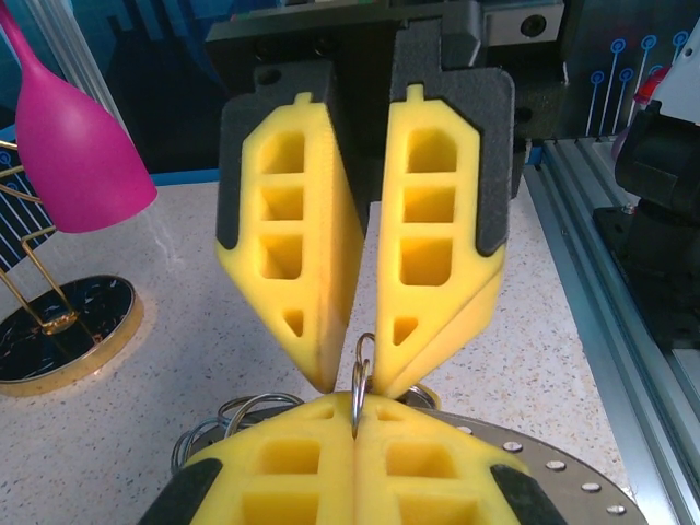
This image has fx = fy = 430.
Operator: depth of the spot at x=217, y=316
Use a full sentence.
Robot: In camera coordinates, the spot at x=217, y=316 has a depth of 445 millimetres.
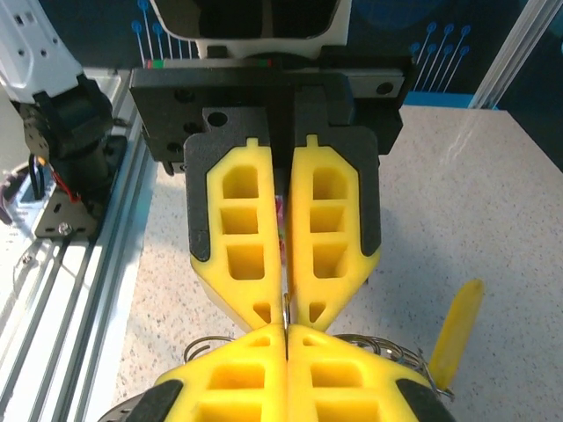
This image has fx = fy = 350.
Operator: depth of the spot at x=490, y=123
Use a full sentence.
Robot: In camera coordinates, the spot at x=490, y=123 has a depth of 705 millimetres.
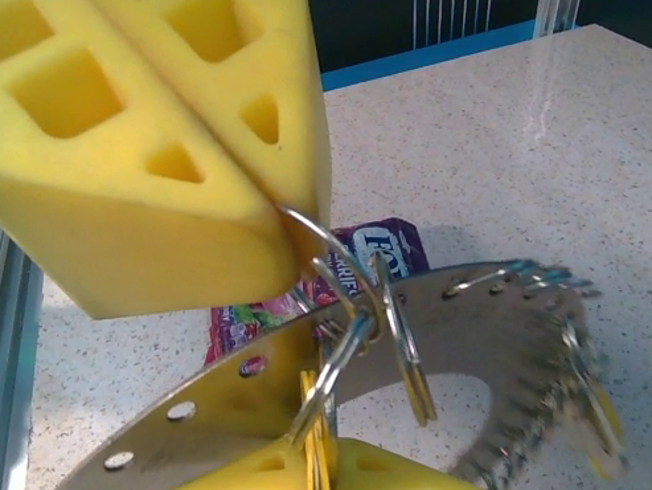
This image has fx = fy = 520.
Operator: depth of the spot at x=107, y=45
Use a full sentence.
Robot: In camera coordinates, the spot at x=107, y=45 has a depth of 62 millimetres.
